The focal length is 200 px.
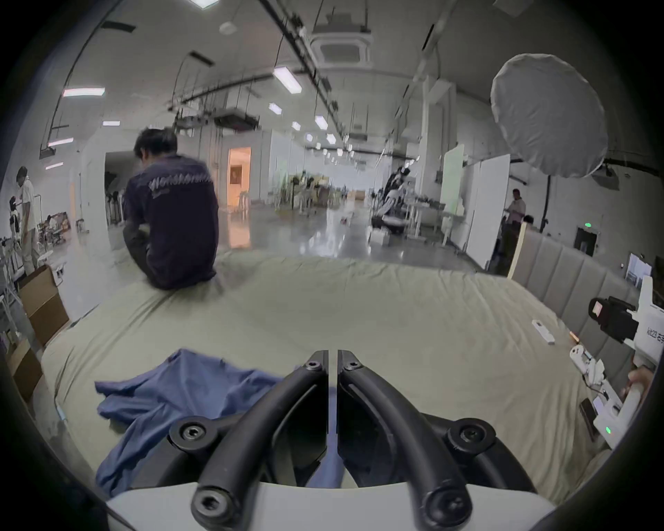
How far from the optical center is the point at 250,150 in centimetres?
589.3

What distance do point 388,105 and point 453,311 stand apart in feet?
25.127

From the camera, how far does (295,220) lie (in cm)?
471.0

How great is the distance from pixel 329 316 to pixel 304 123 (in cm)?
771.3

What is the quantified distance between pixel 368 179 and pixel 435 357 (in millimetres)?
6916

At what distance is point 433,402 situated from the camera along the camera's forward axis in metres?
0.296

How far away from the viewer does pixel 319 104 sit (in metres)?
5.426

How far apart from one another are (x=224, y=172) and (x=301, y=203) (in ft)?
11.377

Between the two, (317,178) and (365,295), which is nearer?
(365,295)

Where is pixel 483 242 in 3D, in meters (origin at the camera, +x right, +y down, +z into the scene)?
(2.376, -0.376, 2.497)

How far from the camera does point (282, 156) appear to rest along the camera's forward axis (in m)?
6.308

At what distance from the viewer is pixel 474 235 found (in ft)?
9.265

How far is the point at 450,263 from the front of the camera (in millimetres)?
2673

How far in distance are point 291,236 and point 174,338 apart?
3.068m

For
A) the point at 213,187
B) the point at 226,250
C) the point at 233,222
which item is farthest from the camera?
the point at 233,222

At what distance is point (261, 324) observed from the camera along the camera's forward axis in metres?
0.486

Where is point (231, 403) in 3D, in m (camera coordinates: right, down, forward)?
(-0.170, 0.232, 0.252)

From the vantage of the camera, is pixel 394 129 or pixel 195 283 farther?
pixel 394 129

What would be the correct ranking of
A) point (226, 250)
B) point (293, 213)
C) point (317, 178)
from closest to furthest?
point (226, 250) → point (293, 213) → point (317, 178)

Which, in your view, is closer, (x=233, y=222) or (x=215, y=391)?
(x=215, y=391)

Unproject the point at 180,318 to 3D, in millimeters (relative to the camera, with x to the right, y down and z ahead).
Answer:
(-435, 151, 444)

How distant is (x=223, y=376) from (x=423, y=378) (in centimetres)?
41.7

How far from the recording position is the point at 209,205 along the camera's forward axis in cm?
63.8
